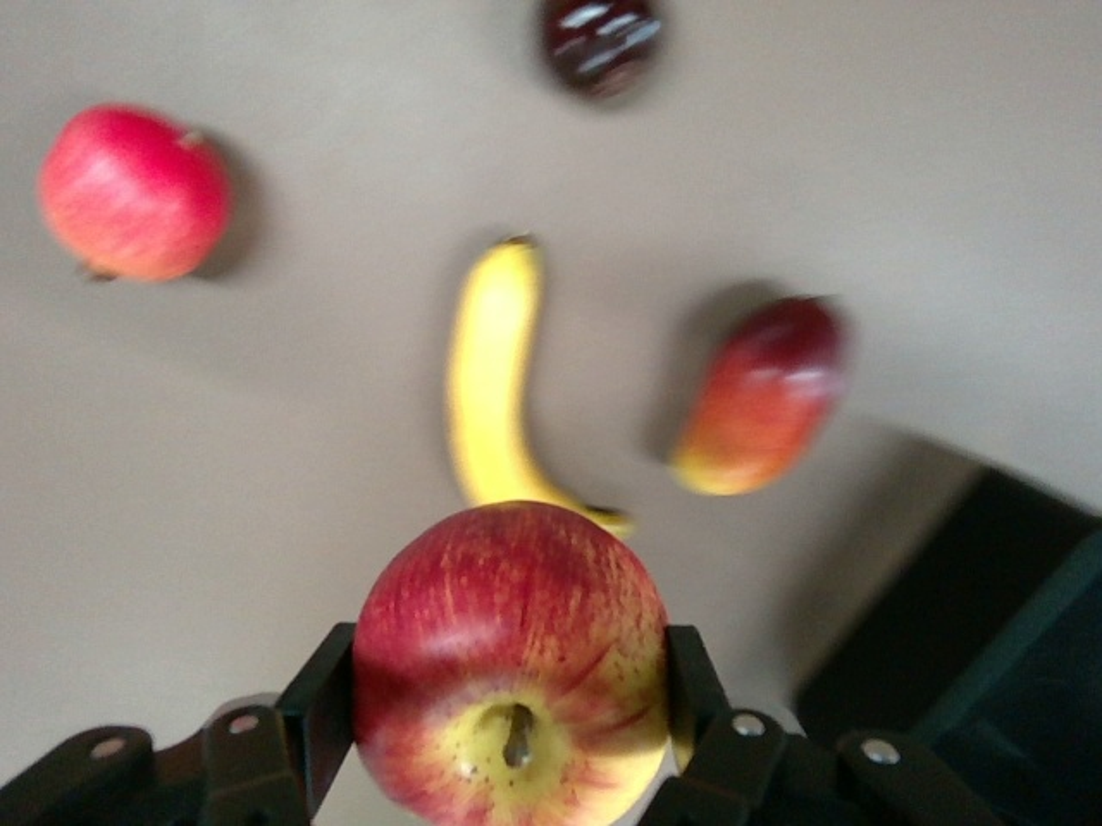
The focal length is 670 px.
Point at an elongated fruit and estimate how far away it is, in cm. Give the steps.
Position in the image: (775, 382)
Edges: (702, 493), (824, 303)
Apparent size = sqrt((824 - 702)^2 + (493 - 303)^2) = 226 px
True size: about 12.0 cm
Depth = focal length * true size / apparent size = 670 * 12.0 / 226 = 35.6 cm
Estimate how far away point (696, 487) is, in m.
0.41
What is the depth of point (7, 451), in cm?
40.3
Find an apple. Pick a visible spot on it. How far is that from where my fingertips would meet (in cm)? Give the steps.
Where the fingertips would meet: at (514, 672), depth: about 16.4 cm
Apple: at (510, 644), depth: about 12.8 cm
Forward = object depth - fingertip depth = 12.8 - 16.4 = -3.6 cm
Right of the fingertips: about 0.2 cm
Down from the fingertips: about -1.9 cm
Total distance = sqrt(forward^2 + right^2 + down^2) = sqrt((-3.6)^2 + 0.2^2 + (-1.9)^2) = 4.1 cm
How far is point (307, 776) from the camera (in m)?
0.12
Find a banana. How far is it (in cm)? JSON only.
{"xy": [495, 465], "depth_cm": 36.9}
